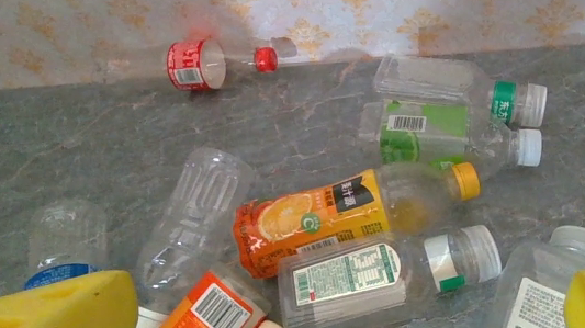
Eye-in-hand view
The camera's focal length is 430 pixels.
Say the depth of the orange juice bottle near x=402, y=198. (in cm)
34.2 centimetres
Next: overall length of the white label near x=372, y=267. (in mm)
76 millimetres
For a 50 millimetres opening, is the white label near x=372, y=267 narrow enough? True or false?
true
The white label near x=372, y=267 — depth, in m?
0.305 metres
